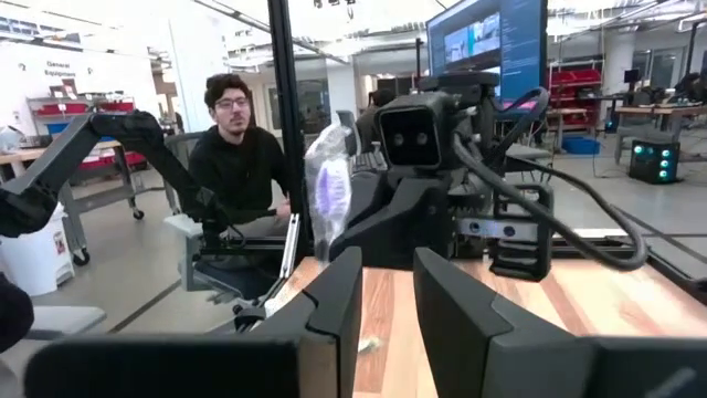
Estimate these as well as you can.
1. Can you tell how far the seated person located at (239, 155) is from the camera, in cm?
approximately 166.0 cm
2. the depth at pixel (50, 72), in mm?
approximately 4820 mm
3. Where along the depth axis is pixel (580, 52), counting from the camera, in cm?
approximately 521.4 cm
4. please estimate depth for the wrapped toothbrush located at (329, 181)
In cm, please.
approximately 18.1 cm
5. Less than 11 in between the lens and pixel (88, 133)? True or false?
false
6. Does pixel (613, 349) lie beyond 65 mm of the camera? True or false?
false
